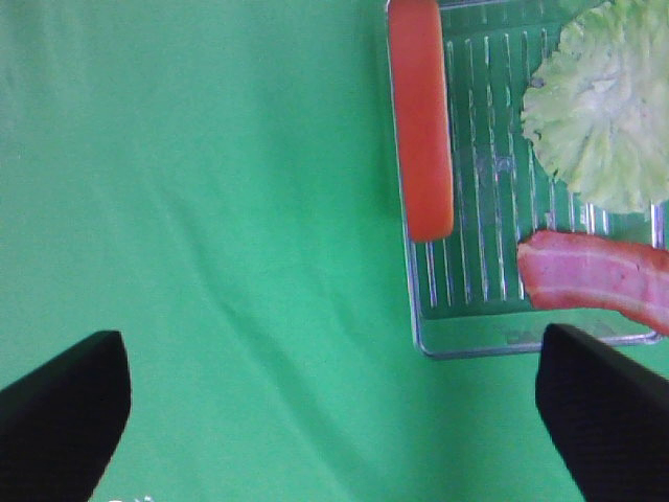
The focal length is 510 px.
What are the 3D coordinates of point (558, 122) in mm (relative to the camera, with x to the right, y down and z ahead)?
(135, -63, 311)

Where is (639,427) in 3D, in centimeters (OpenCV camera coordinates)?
(5.1, 3.3, 8.6)

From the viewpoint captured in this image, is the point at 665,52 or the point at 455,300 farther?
the point at 455,300

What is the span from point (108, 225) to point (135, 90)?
0.289 ft

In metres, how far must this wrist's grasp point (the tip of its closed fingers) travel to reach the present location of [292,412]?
0.244

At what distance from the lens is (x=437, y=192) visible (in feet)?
0.674

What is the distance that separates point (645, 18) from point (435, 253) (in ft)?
0.548

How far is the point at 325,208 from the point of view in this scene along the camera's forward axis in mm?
329

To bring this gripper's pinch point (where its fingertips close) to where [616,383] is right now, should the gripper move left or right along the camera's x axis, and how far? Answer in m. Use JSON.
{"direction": "right", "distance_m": 0.050}

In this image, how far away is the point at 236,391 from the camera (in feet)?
1.136

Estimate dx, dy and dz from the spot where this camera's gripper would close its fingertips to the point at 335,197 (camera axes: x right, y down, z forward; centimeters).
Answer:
(0.2, -5.1, 20.7)

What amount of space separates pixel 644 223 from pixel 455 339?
0.128m

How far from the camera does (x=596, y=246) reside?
31.7cm

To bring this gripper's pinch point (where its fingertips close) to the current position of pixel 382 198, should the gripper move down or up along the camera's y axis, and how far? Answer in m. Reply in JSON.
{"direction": "up", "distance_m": 0.051}

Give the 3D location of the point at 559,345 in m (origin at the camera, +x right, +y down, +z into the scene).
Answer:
(0.049, 0.025, 0.111)

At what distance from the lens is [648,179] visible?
0.276 metres

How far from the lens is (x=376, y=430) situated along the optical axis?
1.130 feet

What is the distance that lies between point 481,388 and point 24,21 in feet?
1.221

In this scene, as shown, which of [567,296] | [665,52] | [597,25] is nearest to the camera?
[665,52]

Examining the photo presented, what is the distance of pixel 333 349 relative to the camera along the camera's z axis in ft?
1.114

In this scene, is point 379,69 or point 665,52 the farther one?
point 379,69

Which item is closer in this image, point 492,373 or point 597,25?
point 597,25

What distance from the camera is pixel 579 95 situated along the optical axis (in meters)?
0.307

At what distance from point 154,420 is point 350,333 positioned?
147mm

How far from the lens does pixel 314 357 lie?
1.118ft

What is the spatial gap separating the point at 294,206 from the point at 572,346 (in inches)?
9.38

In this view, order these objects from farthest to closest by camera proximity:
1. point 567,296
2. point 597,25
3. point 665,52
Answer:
1. point 567,296
2. point 597,25
3. point 665,52
